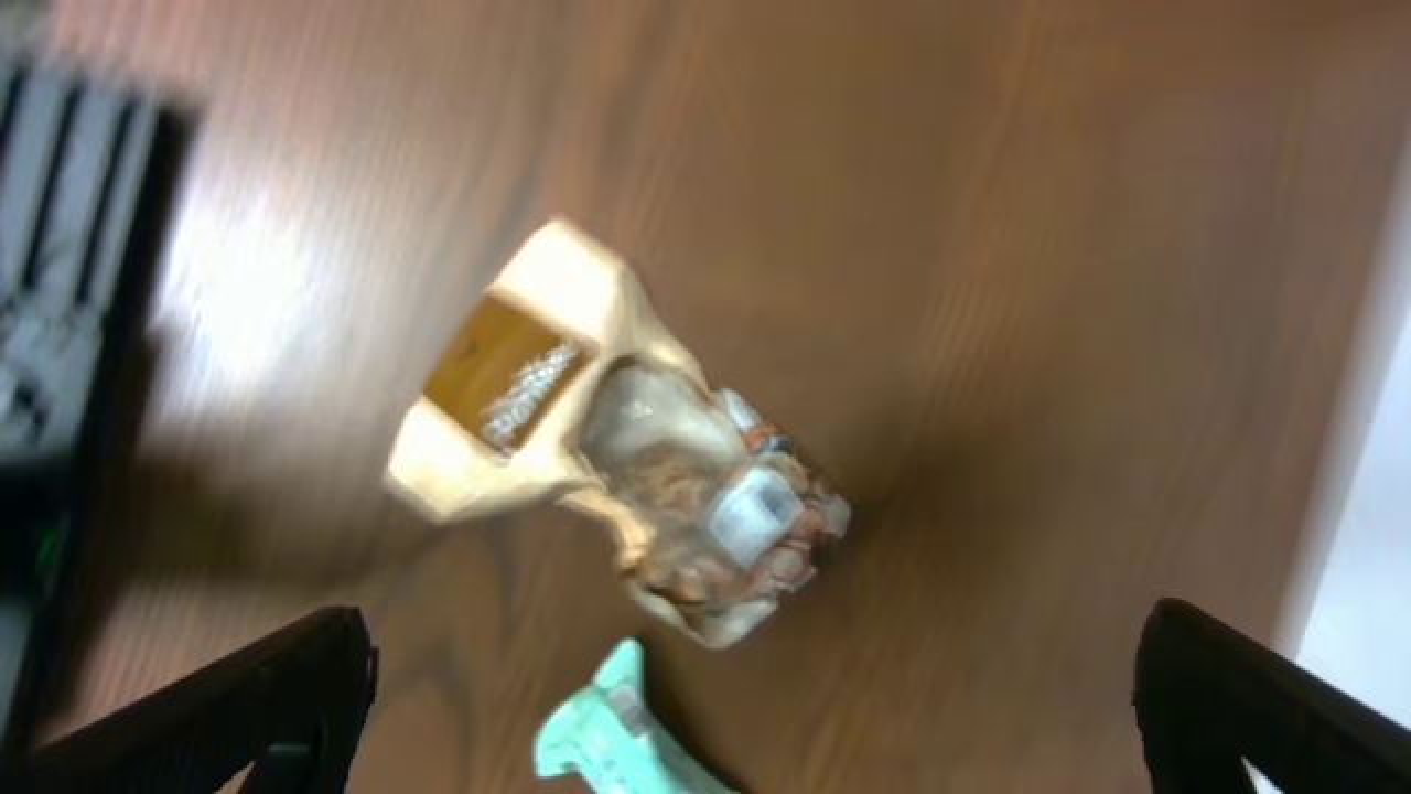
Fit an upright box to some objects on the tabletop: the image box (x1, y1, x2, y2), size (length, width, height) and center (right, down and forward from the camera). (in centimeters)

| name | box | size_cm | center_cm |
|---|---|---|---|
| beige snack packet | [388, 221, 849, 648] | [21.8, 14.9, 5.4] | [-4.2, 3.9, 35.7] |

